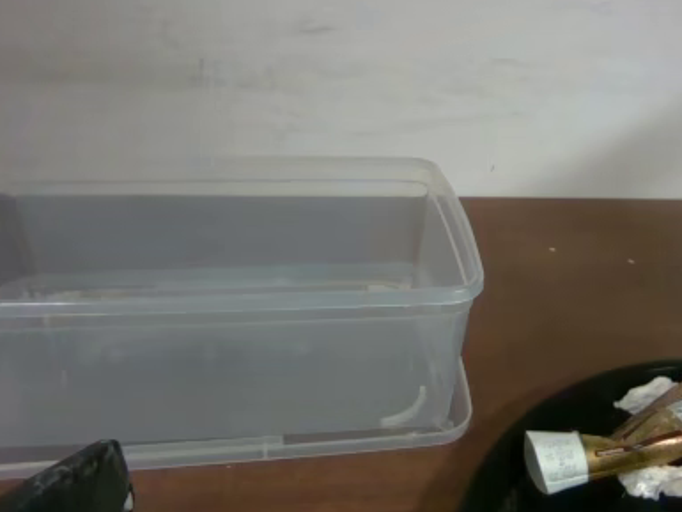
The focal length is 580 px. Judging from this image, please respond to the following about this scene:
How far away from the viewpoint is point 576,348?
1.275 feet

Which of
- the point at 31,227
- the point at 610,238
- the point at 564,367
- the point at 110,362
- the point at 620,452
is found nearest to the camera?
the point at 620,452

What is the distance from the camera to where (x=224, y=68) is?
0.577 metres

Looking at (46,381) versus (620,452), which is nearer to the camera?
(620,452)

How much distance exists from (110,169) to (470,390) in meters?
0.456

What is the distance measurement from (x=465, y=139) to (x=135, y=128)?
336mm

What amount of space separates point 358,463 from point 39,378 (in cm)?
16.5

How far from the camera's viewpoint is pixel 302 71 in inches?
22.63

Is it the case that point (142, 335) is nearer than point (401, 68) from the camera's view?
Yes

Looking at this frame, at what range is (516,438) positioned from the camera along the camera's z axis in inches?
11.64

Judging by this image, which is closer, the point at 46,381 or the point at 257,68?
the point at 46,381

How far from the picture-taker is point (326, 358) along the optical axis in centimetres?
29.3

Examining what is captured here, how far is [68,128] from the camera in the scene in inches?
24.14

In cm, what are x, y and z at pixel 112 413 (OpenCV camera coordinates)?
(-11.7, 8.2, 31.2)

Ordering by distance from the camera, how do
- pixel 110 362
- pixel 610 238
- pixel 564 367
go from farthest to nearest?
1. pixel 610 238
2. pixel 564 367
3. pixel 110 362

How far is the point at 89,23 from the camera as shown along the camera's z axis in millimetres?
565

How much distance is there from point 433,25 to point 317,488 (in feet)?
1.425

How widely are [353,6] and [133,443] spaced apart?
42.0 cm

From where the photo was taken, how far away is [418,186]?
0.419 m

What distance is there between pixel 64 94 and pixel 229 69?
0.534 feet

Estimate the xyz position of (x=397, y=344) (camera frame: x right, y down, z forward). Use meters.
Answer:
(0.029, 0.045, 0.289)

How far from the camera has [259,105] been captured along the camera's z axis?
23.32 inches

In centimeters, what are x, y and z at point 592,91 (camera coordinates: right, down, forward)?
(25.9, -17.0, 56.8)
